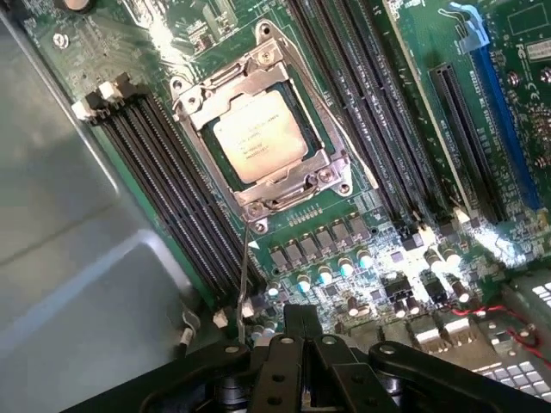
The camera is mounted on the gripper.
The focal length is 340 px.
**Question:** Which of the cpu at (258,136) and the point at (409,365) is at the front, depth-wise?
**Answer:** The point at (409,365)

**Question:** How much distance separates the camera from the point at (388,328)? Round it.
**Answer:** 0.22 metres

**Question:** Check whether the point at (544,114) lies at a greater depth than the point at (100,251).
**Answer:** No

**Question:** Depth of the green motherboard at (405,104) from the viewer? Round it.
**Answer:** 0.17 metres

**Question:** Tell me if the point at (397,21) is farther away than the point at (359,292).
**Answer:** No

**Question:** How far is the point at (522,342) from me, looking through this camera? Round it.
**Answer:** 0.18 metres

